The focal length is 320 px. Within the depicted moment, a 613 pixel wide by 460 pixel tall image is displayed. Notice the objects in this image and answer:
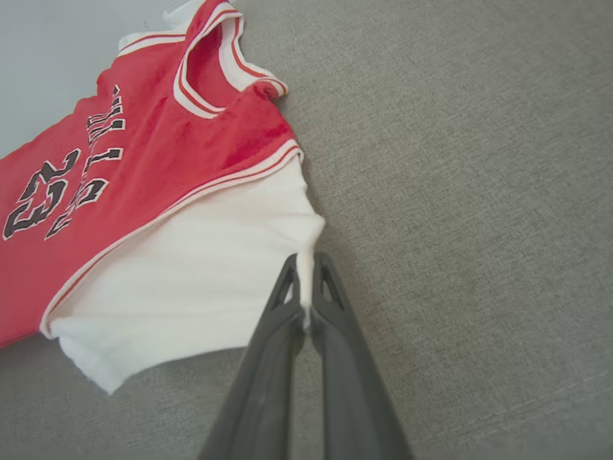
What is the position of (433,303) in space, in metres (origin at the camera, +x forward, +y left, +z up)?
(0.136, -0.056, -0.033)

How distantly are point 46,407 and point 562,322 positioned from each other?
28.4 centimetres

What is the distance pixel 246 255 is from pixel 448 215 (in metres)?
0.103

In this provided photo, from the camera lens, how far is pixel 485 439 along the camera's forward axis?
0.114 meters

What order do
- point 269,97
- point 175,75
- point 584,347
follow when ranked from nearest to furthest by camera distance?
point 584,347 < point 269,97 < point 175,75

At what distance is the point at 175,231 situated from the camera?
18.8 centimetres

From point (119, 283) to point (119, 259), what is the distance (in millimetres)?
16

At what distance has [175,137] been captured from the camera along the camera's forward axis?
237 mm

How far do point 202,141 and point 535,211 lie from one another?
0.206m

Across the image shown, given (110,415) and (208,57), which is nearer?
(110,415)

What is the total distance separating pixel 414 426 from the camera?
123mm

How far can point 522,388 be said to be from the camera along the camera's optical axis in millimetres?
113

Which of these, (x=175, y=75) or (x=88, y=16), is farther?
(x=88, y=16)

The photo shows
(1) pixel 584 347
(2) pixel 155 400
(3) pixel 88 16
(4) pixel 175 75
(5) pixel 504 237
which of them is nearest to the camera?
(1) pixel 584 347

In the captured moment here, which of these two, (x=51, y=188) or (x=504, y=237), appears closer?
(x=504, y=237)

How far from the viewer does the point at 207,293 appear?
165 millimetres

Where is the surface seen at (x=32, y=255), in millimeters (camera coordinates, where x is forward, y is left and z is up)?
(246, 214, -20)

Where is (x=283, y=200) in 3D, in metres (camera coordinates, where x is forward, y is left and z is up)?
(0.178, 0.013, 0.016)

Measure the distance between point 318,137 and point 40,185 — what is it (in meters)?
0.278

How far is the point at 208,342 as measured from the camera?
152mm

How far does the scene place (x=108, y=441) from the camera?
0.549 feet

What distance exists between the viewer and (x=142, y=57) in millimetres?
336

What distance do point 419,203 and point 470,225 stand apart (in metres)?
0.026
